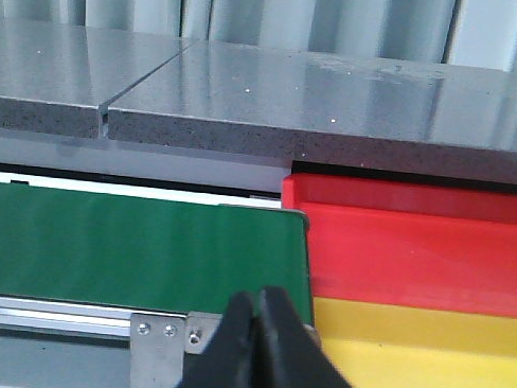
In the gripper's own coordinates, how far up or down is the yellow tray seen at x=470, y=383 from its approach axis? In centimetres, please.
Down by 18.9 centimeters.

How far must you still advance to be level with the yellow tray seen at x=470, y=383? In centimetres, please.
20.3 centimeters.

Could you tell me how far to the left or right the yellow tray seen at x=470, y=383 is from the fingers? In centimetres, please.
Right by 14.8 centimeters.

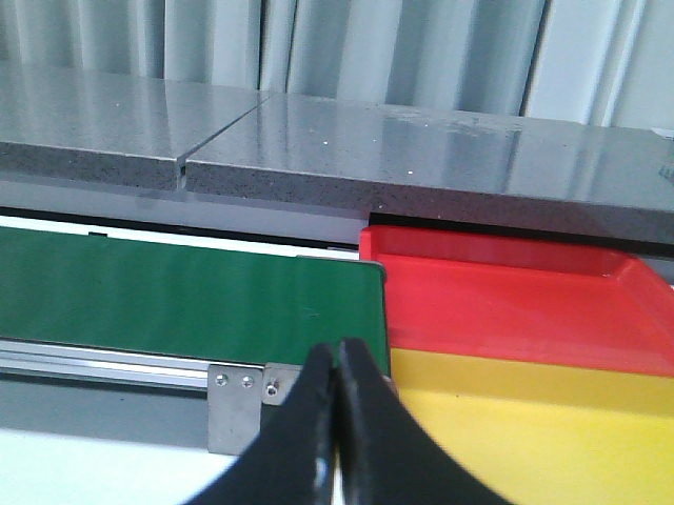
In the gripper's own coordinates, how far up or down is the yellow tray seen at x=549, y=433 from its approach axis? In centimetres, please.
Down by 18.8 centimeters.

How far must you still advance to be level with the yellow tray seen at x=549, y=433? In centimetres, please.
20.3 centimeters.

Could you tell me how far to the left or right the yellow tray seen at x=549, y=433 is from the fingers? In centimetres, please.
Right by 14.8 centimeters.

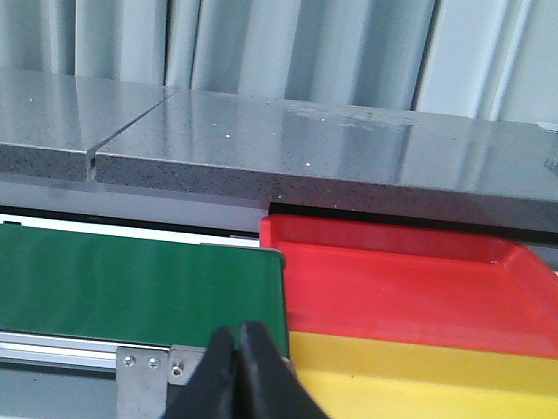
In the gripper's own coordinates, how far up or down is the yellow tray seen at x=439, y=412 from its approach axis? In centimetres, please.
Down by 18.9 centimeters.

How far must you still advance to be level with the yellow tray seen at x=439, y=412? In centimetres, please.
20.3 centimeters.

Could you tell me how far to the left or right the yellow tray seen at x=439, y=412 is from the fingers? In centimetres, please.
Right by 14.8 centimeters.

